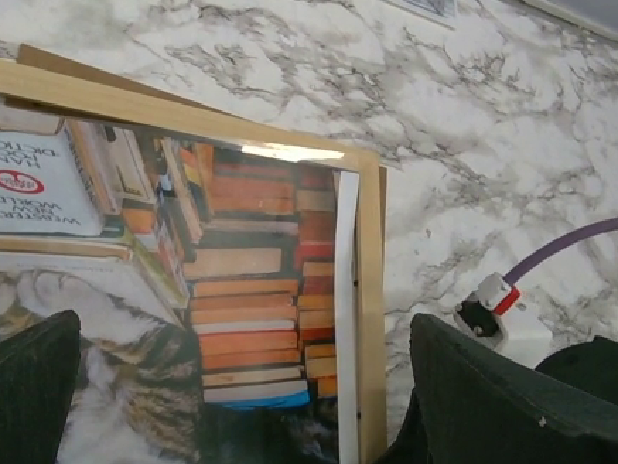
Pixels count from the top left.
As for the spot at pixel 286,159 and the spot at pixel 47,310, the farther away is the spot at pixel 286,159.
The spot at pixel 320,311 sits 427 mm from the camera.
The spot at pixel 82,255 has a depth from the camera of 340 mm.
Going straight from the spot at pixel 320,311 to the spot at pixel 366,94 covers 210 mm.
In camera coordinates, the spot at pixel 388,40 has a depth of 545 mm.
The z-distance from the camera to the spot at pixel 366,94 is 513 mm.
The distance from the camera to the spot at pixel 161,245 is 370 mm.
